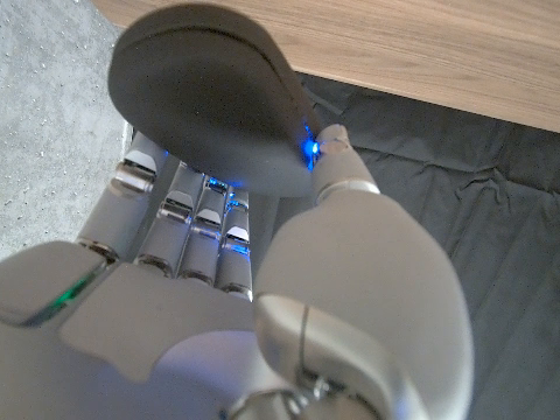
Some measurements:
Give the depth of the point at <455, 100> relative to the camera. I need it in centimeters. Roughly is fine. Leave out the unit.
47
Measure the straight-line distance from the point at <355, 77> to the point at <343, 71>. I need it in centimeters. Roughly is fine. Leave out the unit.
2
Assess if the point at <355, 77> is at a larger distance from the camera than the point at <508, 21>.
Yes.
